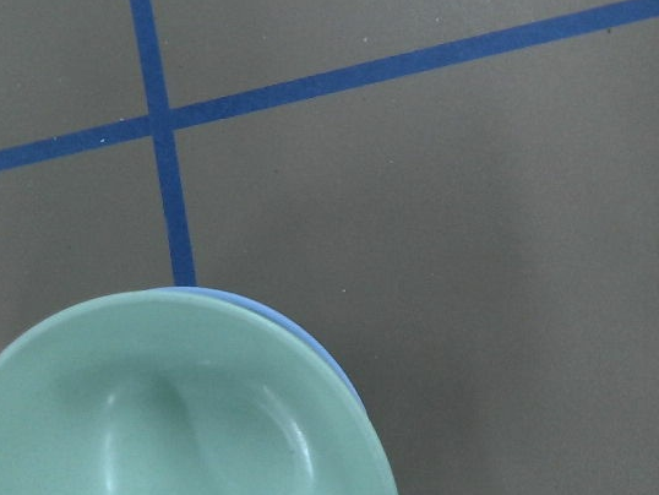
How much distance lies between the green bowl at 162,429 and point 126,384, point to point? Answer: Just about 22 millimeters.
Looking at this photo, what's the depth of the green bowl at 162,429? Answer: Approximately 212 millimeters.
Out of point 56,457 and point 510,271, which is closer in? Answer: The nearer one is point 56,457.
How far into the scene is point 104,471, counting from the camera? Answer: Close to 208 millimeters.
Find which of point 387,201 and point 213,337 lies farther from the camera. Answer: Farther: point 387,201
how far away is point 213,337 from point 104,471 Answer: It's about 66 millimeters.
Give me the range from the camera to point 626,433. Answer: 221 millimeters, roughly.
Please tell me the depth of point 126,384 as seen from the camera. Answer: 205 millimeters, roughly.
